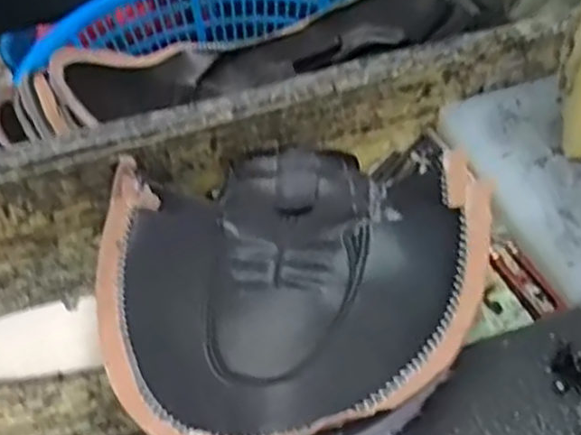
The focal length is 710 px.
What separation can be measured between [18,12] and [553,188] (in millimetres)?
1444

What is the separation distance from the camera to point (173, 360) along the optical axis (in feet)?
1.317

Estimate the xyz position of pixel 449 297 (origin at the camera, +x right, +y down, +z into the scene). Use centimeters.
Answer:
(8.9, 4.6, 40.3)

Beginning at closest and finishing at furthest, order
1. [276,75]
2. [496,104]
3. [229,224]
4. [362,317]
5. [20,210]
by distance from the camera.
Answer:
[362,317], [229,224], [20,210], [496,104], [276,75]

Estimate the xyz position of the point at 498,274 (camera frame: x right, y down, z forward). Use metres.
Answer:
(0.148, 0.042, 0.515)

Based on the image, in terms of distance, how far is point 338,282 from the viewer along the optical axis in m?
0.408

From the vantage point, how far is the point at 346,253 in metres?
0.419

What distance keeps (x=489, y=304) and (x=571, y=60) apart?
18.7 cm

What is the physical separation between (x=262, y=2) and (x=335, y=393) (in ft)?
2.505

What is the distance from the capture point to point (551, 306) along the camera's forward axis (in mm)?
494

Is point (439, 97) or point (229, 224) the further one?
point (439, 97)

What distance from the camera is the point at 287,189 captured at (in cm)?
47.8

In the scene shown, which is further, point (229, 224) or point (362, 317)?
point (229, 224)

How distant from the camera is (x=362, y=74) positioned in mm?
559

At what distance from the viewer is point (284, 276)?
0.419m

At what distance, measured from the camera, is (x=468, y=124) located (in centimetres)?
56.5

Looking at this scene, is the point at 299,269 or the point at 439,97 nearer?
the point at 299,269

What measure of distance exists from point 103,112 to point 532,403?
0.583 meters

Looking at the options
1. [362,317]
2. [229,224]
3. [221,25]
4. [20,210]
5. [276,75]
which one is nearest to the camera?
[362,317]

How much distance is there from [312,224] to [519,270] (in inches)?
6.72

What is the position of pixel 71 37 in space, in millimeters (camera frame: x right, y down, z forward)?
(-288, -236, 936)

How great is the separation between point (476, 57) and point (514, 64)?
0.131 feet

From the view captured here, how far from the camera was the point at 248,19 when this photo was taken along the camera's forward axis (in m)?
1.040
